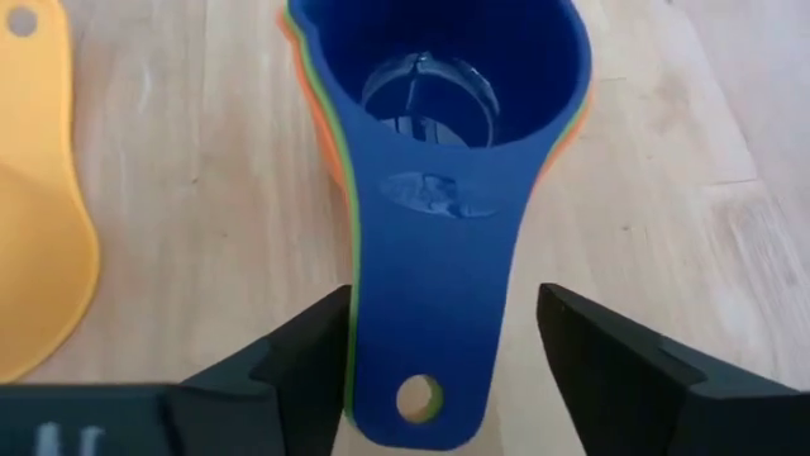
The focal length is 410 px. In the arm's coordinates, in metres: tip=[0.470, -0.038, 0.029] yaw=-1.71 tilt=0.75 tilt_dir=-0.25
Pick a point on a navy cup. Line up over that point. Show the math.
Navy cup: pixel (446, 76)
Where the gripper would land: (445, 300)
Offset right in the picture ≈ 0.003 m
Offset up in the picture ≈ 0.079 m
Picture right, in the arm's axes = (cos(yaw), sin(yaw)) = (cos(-1.71), sin(-1.71)) = (-0.139, -0.990)
Picture up, in the arm's axes = (-sin(yaw), cos(yaw)) = (0.990, -0.139)
Move = offset right · picture right + offset up · picture up = 0.003 · (-0.139, -0.990) + 0.079 · (0.990, -0.139) = (0.078, -0.014) m
New position = tip + move = (0.470, -0.038) + (0.078, -0.014) = (0.548, -0.052) m
Distance to move = √(0.078² + (-0.014)²) = 0.079 m
Lined up before moving (within 0.02 m)? 0.079 ≥ 0.02, so no
